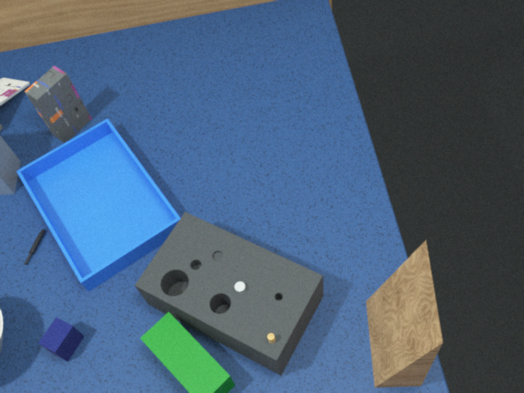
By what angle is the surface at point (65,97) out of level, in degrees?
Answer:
approximately 90°
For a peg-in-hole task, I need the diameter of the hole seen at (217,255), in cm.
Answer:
approximately 1.4 cm
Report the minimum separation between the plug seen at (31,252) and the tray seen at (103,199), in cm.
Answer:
approximately 0.9 cm
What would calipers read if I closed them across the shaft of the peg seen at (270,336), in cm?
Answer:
approximately 0.8 cm
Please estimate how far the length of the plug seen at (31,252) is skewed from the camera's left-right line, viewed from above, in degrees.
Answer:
approximately 72°
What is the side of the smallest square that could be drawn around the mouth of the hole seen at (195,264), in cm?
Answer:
approximately 1.4 cm
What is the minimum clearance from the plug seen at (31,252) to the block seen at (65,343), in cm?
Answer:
approximately 12.0 cm
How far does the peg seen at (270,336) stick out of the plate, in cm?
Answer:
approximately 1.2 cm
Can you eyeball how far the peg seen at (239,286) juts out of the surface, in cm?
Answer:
approximately 0.7 cm
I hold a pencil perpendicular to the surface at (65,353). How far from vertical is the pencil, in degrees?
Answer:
approximately 90°
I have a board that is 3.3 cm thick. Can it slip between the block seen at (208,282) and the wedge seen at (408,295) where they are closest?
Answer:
yep
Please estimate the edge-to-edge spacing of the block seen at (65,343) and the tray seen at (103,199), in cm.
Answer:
approximately 5.4 cm
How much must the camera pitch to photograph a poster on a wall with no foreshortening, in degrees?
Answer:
approximately 59°
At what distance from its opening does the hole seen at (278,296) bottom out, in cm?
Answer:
approximately 2.0 cm
